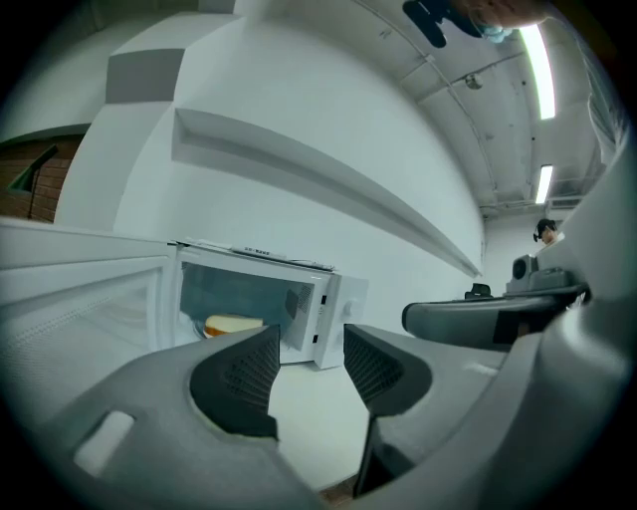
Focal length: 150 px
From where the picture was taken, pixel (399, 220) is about 102.6 cm away.
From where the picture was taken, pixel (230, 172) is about 54.2 cm away.
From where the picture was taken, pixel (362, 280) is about 36.8 cm away.
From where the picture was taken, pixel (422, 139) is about 100.5 cm away.
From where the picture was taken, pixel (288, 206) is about 66.1 cm away.
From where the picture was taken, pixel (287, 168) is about 65.2 cm away.
